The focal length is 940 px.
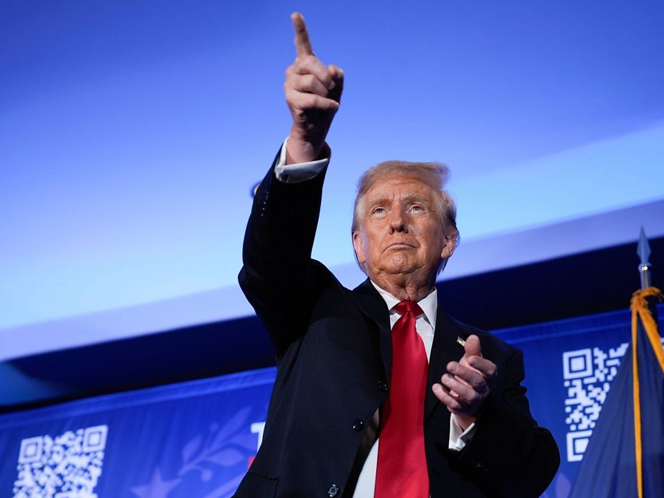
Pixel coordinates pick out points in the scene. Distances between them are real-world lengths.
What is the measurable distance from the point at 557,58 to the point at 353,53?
2.30 feet

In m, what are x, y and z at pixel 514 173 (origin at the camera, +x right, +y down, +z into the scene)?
(0.71, -0.29, 3.61)

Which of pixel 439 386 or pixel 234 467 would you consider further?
pixel 234 467

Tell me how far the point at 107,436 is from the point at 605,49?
10.2 ft

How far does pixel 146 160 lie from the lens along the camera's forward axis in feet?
12.5

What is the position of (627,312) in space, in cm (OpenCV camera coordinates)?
(119, 26, 375)

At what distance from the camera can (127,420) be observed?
4789 mm

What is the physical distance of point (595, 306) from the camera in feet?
13.6

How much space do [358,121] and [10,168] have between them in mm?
1496

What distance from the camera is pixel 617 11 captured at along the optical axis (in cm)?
296

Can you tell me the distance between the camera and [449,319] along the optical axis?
1.80 meters

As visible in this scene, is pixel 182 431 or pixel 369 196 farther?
pixel 182 431

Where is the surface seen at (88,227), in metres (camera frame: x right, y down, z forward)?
(-1.08, -0.10, 4.20)

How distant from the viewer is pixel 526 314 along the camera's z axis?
4264 mm

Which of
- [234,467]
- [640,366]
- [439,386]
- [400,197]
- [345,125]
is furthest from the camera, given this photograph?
[234,467]

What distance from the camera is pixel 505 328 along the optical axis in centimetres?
419

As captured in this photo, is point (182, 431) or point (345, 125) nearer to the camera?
point (345, 125)

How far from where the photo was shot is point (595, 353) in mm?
3740

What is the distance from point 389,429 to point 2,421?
415 cm

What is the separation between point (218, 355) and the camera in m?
4.90

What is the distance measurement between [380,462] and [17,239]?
3246 millimetres

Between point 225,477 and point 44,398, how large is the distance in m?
1.69

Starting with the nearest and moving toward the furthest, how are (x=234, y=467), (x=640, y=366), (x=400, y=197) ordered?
1. (x=400, y=197)
2. (x=640, y=366)
3. (x=234, y=467)
